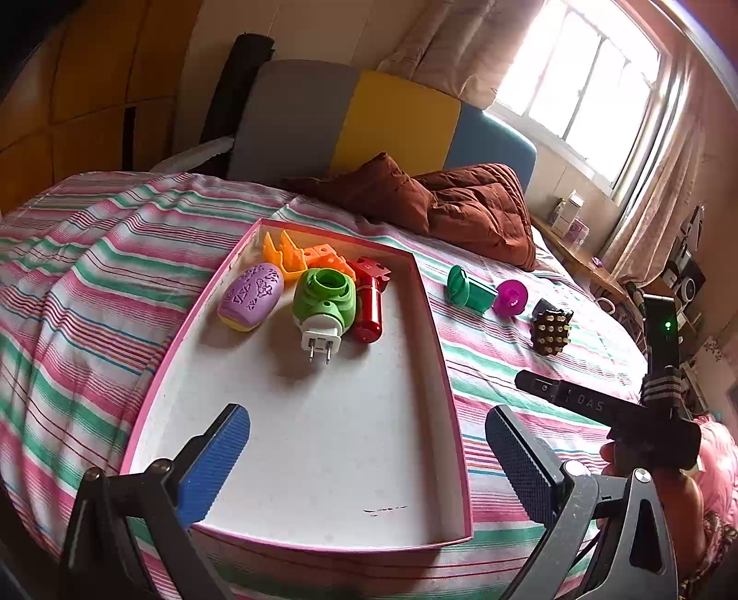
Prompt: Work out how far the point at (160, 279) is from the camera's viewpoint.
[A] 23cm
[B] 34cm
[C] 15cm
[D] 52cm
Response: A

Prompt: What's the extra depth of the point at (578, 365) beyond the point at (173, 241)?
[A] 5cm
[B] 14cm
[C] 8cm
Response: C

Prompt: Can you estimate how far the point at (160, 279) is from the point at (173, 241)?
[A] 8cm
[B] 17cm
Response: A

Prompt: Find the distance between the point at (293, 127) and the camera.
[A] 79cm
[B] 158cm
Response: A

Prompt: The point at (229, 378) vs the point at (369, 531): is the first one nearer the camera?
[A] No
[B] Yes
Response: A

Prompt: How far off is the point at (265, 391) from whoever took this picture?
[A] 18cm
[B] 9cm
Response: A

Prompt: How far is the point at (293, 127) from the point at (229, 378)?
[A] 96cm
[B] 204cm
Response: A

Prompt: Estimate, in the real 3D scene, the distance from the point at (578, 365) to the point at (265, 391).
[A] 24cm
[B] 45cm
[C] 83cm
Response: B

